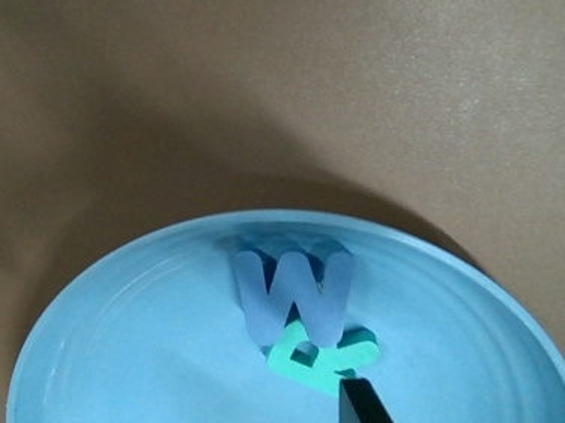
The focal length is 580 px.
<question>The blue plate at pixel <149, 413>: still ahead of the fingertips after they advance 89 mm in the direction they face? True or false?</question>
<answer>False.</answer>
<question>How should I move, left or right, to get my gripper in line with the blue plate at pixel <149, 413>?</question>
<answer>left</answer>
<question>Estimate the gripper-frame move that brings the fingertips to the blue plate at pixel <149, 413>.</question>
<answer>11 mm left, then 38 mm down, then 55 mm forward.</answer>
